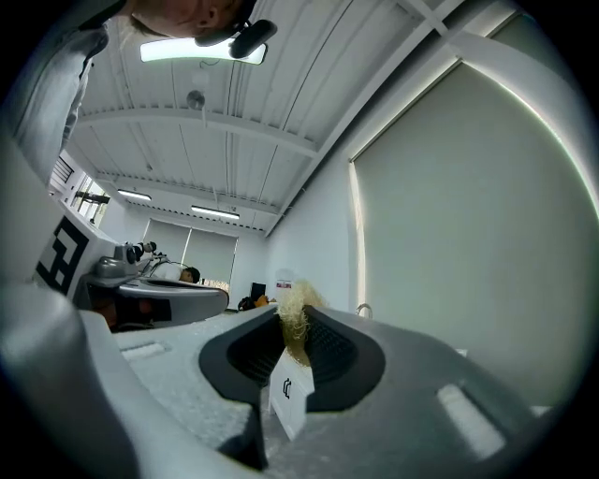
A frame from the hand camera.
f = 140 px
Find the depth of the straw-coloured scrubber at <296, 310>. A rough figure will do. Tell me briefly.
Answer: The distance from the camera to the straw-coloured scrubber at <296, 310> is 0.10 metres.
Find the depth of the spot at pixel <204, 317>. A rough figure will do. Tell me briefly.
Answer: The distance from the camera to the spot at pixel <204, 317> is 0.11 metres.
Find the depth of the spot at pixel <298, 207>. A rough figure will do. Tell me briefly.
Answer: The distance from the camera to the spot at pixel <298, 207> is 2.70 metres.
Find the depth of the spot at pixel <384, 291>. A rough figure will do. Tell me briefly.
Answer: The distance from the camera to the spot at pixel <384, 291> is 0.87 metres.
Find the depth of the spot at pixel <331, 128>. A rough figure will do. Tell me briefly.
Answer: The distance from the camera to the spot at pixel <331, 128> is 1.41 metres.
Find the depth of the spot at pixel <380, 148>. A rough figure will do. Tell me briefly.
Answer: The distance from the camera to the spot at pixel <380, 148> is 1.16 metres.
